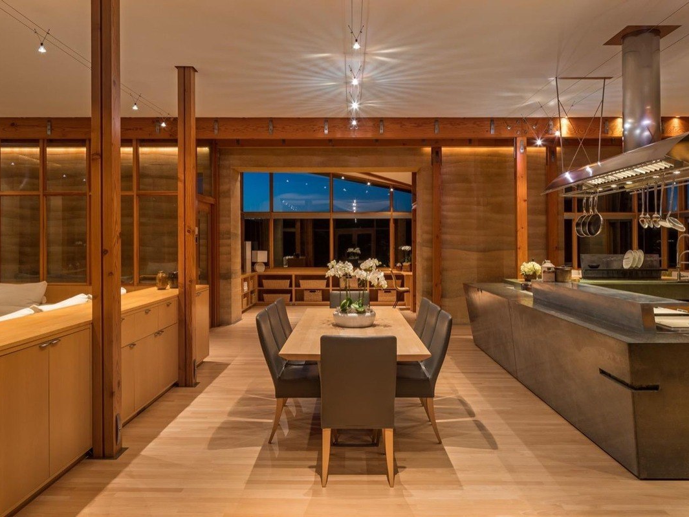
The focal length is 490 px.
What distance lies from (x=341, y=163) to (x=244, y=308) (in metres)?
3.79

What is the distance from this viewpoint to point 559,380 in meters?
3.96

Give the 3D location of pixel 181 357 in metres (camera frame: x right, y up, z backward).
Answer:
(-1.62, -0.98, -4.90)

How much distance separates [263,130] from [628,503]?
621 cm

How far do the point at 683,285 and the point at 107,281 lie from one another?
19.4 ft

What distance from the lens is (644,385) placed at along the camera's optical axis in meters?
2.85

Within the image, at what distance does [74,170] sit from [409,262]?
6.92 m

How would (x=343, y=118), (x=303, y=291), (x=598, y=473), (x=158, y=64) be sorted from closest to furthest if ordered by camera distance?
1. (x=598, y=473)
2. (x=158, y=64)
3. (x=343, y=118)
4. (x=303, y=291)

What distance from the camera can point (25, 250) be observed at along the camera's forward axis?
24.5 ft

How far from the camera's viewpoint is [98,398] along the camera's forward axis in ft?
10.5

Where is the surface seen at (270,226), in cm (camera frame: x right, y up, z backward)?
(-175, 74, -1162)

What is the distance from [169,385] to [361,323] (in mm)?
2107

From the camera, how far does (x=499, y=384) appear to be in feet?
16.2

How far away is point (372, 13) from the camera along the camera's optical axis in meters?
3.82

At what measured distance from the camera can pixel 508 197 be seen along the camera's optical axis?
841cm

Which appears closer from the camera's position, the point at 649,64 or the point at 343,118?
the point at 649,64

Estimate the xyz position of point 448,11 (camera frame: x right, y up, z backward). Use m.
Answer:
(0.80, 1.90, -3.80)

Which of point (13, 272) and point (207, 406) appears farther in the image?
point (13, 272)

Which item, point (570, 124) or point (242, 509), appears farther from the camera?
point (570, 124)

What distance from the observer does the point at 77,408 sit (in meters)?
3.04

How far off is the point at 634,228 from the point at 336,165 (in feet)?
17.4

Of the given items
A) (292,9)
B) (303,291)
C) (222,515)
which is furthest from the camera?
(303,291)

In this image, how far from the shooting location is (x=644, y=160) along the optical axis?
3.38 meters
